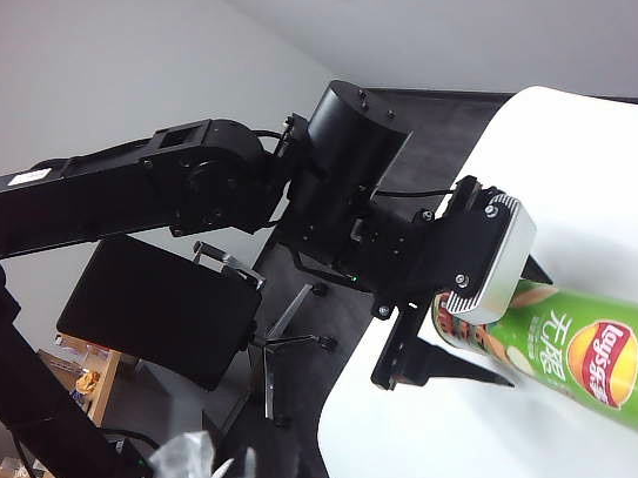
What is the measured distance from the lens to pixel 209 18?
263.2 cm

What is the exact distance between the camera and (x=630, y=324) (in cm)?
27.3

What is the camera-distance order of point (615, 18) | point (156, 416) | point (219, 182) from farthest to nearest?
point (156, 416) > point (615, 18) > point (219, 182)

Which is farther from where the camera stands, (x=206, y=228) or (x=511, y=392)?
(x=511, y=392)

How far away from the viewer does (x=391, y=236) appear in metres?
0.36

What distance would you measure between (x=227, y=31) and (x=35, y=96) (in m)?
0.94

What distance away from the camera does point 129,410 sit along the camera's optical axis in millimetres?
2319

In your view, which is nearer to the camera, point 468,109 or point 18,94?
point 468,109

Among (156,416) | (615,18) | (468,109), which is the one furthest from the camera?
(156,416)

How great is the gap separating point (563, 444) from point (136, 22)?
2.67m

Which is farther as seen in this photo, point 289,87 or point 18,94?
point 289,87

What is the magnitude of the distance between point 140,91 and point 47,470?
2396mm

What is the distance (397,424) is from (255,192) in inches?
11.47

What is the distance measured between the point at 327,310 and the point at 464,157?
0.91 meters

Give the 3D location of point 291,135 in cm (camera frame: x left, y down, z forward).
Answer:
(1.7, -6.4, 33.0)

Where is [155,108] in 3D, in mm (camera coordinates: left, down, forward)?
(805, -643, 2656)

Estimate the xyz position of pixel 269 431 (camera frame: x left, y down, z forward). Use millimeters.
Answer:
(213, 833, 2297)

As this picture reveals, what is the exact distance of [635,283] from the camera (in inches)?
14.06

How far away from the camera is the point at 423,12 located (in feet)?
4.83

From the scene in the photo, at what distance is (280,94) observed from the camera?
284.5cm

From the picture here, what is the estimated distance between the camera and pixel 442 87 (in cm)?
201.7

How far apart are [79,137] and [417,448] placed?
253.3 cm

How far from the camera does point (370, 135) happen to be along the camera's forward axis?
317mm
